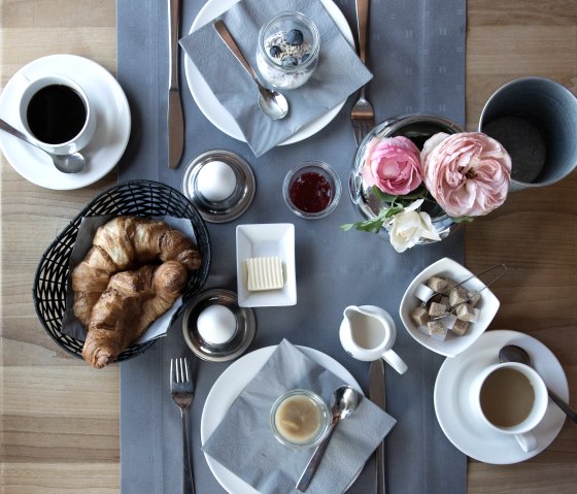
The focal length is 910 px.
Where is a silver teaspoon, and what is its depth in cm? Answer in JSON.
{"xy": [339, 414], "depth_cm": 110.0}
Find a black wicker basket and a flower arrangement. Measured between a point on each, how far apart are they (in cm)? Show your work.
Black wicker basket: at (111, 205), depth ~ 105.2 cm
Flower arrangement: at (432, 182), depth ~ 87.8 cm
Offset in the image plane ~ 34.2 cm
Depth offset = 105.2 - 87.8 = 17.4 cm
Distance = sqrt(offset in the image plane**2 + depth offset**2) = sqrt(34.2**2 + 17.4**2) = 38.4 cm
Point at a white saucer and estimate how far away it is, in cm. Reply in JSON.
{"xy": [464, 414], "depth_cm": 111.2}
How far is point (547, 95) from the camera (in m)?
1.044
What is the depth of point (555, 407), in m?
1.105
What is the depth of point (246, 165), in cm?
112.3
